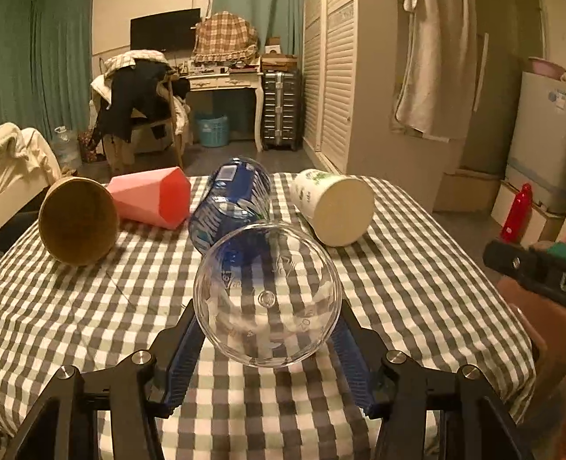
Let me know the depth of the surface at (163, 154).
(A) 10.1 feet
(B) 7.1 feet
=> B
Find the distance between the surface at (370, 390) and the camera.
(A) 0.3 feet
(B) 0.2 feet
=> B
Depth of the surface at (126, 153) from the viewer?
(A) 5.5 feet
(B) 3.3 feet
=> A
